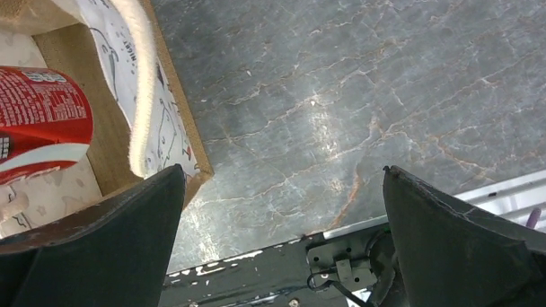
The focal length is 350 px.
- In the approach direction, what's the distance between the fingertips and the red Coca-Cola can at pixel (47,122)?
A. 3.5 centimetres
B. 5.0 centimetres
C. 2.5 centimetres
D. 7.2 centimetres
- B
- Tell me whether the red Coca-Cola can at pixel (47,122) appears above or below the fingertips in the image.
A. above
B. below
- A
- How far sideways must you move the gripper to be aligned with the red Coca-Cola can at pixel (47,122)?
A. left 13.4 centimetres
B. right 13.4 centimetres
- A
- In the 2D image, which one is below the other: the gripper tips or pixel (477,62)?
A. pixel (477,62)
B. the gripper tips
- B
